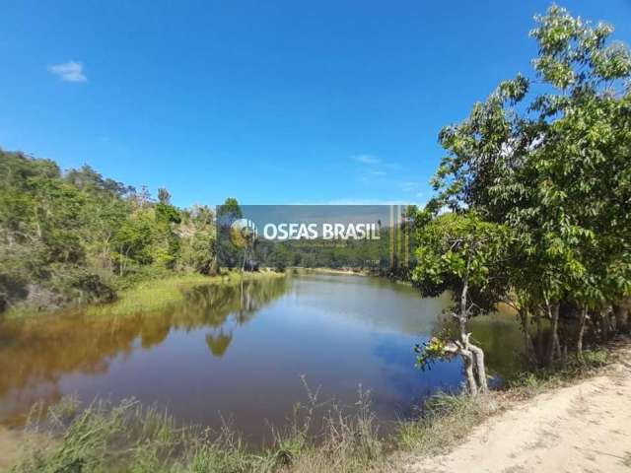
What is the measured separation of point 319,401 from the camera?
6605 millimetres

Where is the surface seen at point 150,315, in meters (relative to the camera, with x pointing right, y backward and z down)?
(-7.73, -14.15, 3.72)

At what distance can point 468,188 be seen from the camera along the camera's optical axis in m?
5.95

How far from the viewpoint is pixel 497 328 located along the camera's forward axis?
12.4 metres

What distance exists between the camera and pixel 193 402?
20.8 ft

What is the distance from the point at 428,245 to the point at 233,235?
34.7m

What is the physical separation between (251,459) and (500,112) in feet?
21.3

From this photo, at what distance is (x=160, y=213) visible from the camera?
40250mm

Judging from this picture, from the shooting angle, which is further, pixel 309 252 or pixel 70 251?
pixel 309 252

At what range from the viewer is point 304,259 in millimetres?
60969

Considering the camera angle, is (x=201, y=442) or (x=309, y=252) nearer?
(x=201, y=442)

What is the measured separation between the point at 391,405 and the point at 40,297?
14.6m

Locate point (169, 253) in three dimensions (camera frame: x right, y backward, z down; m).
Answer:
(-14.00, -28.91, 1.65)

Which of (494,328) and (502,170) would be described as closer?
(502,170)

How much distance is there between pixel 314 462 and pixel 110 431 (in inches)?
106

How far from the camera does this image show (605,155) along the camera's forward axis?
4027mm

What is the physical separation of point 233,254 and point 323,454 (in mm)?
36117

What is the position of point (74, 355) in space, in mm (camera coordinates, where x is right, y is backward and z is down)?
(-7029, -8812, 3464)

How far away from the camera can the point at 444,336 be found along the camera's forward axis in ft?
17.8

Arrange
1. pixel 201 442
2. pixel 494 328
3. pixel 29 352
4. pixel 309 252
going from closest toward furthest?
pixel 201 442
pixel 29 352
pixel 494 328
pixel 309 252

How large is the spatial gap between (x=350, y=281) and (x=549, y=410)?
109 ft

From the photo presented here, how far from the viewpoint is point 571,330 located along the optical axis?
25.0 feet

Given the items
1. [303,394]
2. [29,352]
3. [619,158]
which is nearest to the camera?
[619,158]
